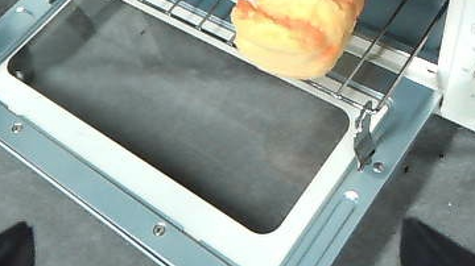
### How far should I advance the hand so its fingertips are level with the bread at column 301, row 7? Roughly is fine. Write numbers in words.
seventeen centimetres

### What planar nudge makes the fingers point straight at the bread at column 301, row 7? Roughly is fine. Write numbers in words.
right by four centimetres, up by one centimetre

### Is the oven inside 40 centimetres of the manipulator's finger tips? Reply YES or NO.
YES

